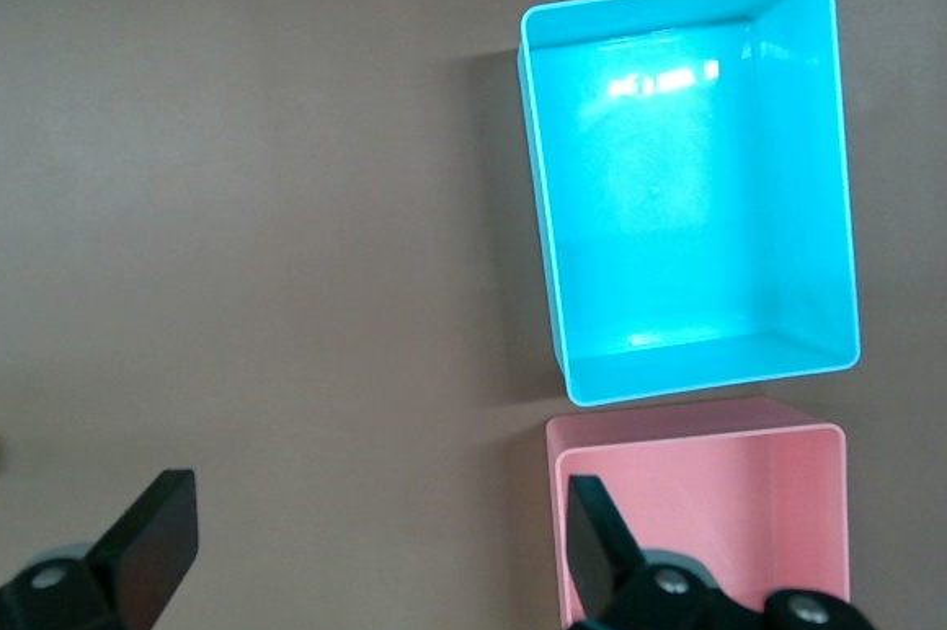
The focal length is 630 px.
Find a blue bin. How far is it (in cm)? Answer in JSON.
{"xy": [683, 105], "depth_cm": 58.1}
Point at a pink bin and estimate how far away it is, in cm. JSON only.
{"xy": [727, 483], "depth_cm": 61.8}
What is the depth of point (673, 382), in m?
0.520
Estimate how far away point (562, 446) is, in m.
0.533
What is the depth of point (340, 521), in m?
0.626
